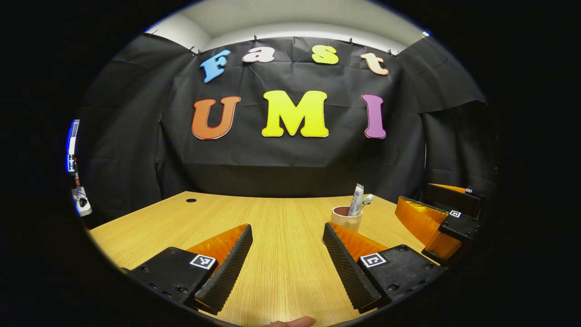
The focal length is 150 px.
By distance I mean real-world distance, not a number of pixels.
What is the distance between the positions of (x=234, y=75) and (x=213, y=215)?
34.65 inches

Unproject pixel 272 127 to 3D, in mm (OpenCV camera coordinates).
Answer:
(-82, -224, 701)

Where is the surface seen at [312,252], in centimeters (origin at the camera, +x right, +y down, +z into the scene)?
(5.4, 22.2, 27.6)

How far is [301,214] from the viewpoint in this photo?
0.51 meters

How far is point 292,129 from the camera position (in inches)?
27.68

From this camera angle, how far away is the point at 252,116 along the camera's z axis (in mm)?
700

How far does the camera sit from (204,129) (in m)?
0.67

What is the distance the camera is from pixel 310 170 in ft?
2.34

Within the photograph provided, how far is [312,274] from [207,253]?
0.751 ft

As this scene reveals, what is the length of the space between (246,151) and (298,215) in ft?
1.40

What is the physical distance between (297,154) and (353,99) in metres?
0.50

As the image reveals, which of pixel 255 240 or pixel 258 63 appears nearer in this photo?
pixel 255 240

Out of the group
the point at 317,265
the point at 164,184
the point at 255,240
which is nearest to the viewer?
the point at 317,265

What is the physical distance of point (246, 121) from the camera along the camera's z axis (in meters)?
0.70

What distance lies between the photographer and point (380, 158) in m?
0.72

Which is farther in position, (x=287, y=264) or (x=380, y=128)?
(x=380, y=128)

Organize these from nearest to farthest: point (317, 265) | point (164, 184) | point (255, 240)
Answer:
point (317, 265), point (255, 240), point (164, 184)

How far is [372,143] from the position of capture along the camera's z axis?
711 mm

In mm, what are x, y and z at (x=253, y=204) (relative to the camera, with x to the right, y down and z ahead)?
(-156, 186, 607)

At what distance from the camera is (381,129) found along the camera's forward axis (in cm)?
68.2

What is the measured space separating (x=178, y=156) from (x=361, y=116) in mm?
1062

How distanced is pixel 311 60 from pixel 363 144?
2.270 feet

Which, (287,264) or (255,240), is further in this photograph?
(255,240)
